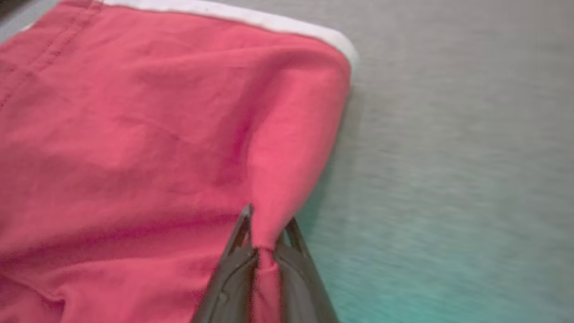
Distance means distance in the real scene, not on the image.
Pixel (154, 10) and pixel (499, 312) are 20 cm apart.
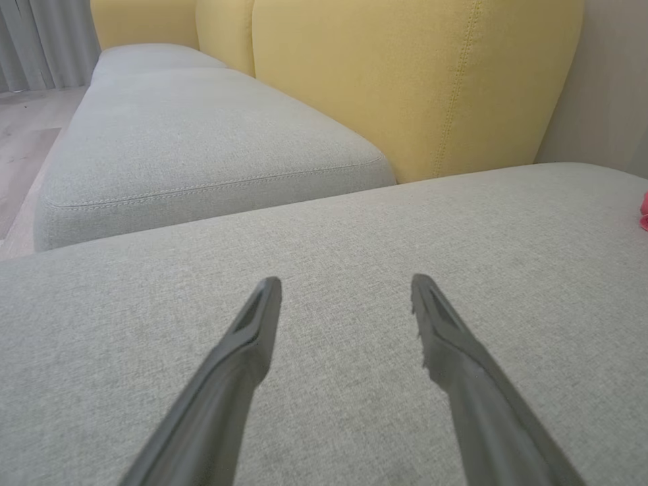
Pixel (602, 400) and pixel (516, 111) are 57 cm apart.
